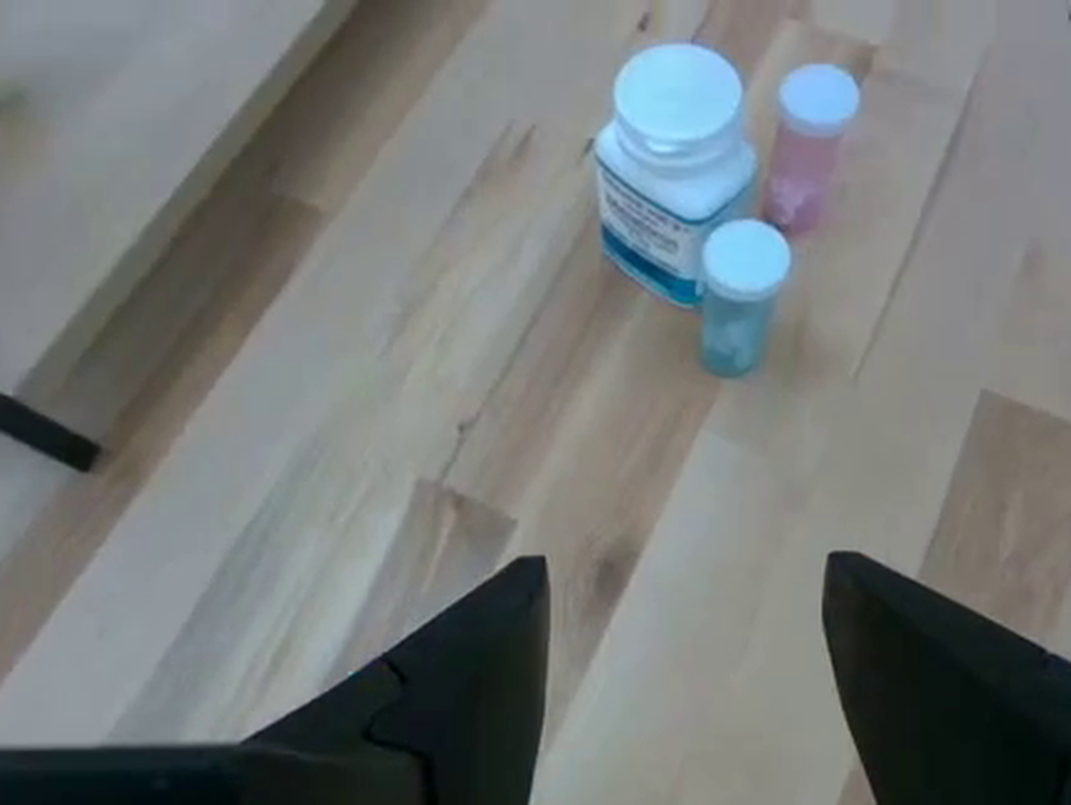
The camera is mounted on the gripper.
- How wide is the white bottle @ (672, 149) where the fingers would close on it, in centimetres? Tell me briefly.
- The width across the white bottle @ (672, 149) works out to 5.4 centimetres.
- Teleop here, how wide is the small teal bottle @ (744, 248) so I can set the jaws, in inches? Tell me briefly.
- Width-wise, the small teal bottle @ (744, 248) comes in at 0.9 inches.
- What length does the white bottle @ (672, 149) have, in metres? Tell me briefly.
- In real life, the white bottle @ (672, 149) is about 0.084 metres long.
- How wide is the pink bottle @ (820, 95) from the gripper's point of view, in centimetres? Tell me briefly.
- Side to side, the width of the pink bottle @ (820, 95) is about 2.2 centimetres.
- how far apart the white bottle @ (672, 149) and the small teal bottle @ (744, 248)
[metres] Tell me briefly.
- distance from the white bottle @ (672, 149) to the small teal bottle @ (744, 248) is roughly 0.036 metres
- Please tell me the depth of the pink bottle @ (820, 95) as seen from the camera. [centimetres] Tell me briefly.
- The pink bottle @ (820, 95) sits 26.6 centimetres from the camera.
